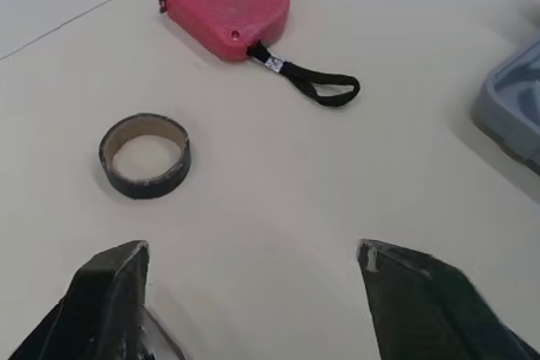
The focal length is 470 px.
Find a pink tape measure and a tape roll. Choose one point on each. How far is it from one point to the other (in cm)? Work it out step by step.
Pink tape measure: pixel (232, 6), depth ≈ 25.2 cm
Tape roll: pixel (139, 125), depth ≈ 23.5 cm
Difference across the image ≈ 8.3 cm
Depth difference = 25.2 − 23.5 = 1.7 cm
Straight-line distance = √(difference across the image² + depth difference²) = √(8.3² + 1.7²) = 8.5 cm
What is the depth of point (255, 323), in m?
0.191
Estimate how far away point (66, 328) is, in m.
0.067
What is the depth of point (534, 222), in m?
0.210
